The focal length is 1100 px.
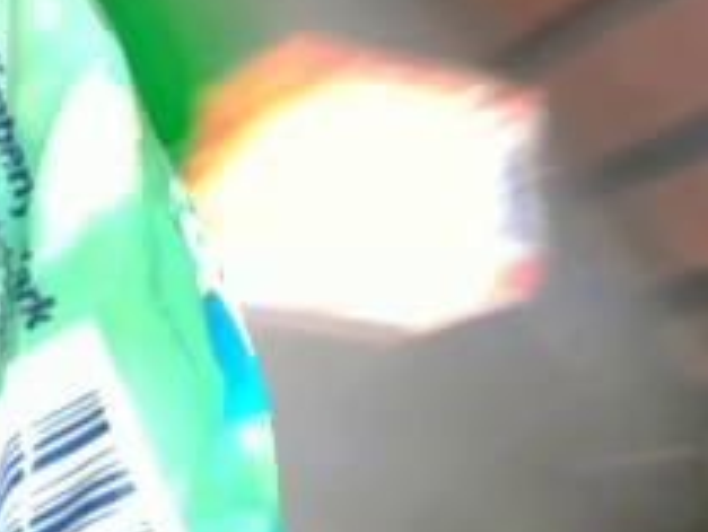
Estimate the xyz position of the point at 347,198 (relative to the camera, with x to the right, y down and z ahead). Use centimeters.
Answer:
(-0.3, -1.5, 25.1)

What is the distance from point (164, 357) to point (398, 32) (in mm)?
229

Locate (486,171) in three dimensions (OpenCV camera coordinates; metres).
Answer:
(0.028, -0.022, 0.265)

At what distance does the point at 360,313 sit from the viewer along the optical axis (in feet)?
0.912

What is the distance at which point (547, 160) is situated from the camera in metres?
0.295

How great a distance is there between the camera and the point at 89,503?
0.065 metres

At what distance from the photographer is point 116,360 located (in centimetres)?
6.7

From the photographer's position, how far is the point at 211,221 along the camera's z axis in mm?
239

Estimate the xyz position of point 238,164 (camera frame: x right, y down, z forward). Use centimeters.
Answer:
(-2.6, -2.2, 24.3)

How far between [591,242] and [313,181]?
0.277 feet

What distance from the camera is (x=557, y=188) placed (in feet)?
0.973

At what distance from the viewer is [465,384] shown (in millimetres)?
285

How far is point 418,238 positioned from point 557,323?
0.186 ft

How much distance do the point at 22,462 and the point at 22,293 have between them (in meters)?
0.010

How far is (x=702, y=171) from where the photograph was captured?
274mm

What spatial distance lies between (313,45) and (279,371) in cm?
8.1

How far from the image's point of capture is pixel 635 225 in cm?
29.6

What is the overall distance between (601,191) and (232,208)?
0.330 ft
